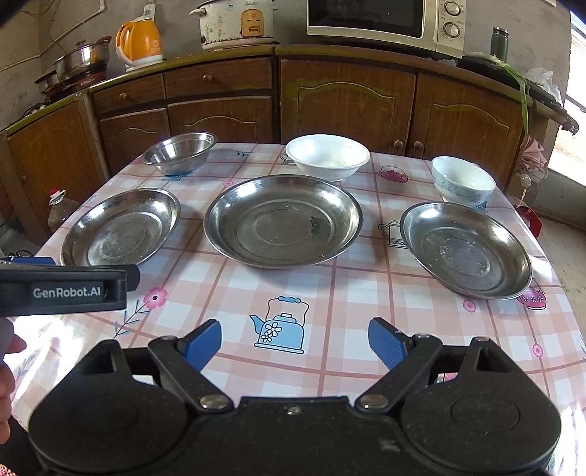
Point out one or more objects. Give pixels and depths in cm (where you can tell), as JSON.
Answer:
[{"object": "steel bowl", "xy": [180, 152], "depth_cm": 55.5}, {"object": "small patterned bowl", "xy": [463, 179]}, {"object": "wide white bowl", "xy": [328, 156], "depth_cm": 52.1}]

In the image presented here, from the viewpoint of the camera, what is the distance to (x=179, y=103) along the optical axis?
2.415 ft

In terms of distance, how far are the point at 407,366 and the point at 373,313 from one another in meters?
0.214

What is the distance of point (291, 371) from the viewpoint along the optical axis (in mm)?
233

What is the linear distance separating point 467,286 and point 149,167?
660mm

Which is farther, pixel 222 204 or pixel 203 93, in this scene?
pixel 203 93

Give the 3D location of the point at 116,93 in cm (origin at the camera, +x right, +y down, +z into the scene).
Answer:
(-65.0, -60.6, 71.5)

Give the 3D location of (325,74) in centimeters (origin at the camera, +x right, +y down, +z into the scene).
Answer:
(8.7, -49.1, 61.1)

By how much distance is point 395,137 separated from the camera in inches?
27.00

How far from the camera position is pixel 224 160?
554 millimetres

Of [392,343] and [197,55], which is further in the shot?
[197,55]

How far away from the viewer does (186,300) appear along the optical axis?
0.294 meters

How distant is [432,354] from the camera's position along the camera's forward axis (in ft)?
0.248

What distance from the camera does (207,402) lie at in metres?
0.055

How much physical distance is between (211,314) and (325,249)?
16.2 centimetres

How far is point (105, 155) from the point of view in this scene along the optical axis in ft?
3.003

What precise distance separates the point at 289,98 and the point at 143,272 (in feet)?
2.022

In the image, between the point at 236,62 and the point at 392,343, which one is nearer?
the point at 392,343
